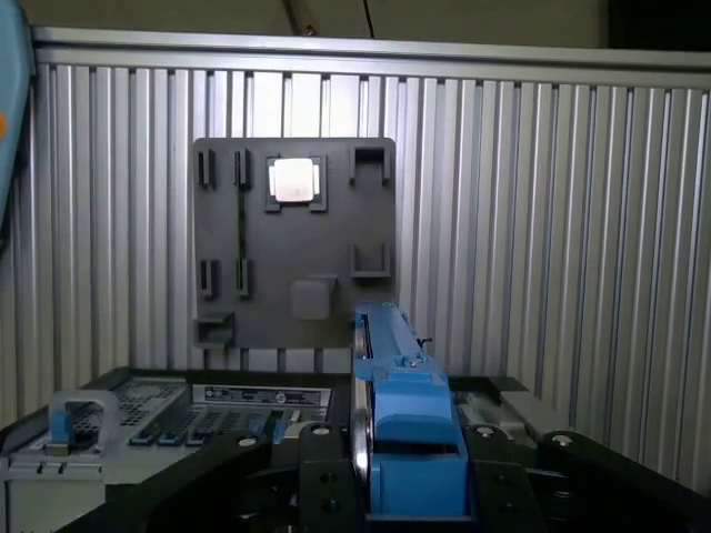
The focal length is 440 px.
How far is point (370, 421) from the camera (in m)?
0.11
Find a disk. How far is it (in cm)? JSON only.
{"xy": [391, 383], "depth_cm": 11.4}
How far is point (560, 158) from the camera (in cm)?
45.4
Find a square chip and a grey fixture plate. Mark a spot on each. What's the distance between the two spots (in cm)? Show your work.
Square chip: pixel (294, 181), depth ≈ 43.2 cm
Grey fixture plate: pixel (294, 250), depth ≈ 45.1 cm
Difference across the image ≈ 6.7 cm
Depth difference = 45.1 − 43.2 = 1.9 cm
Distance = √(difference across the image² + depth difference²) = √(6.7² + 1.9²) = 7.0 cm
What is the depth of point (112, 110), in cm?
44.6
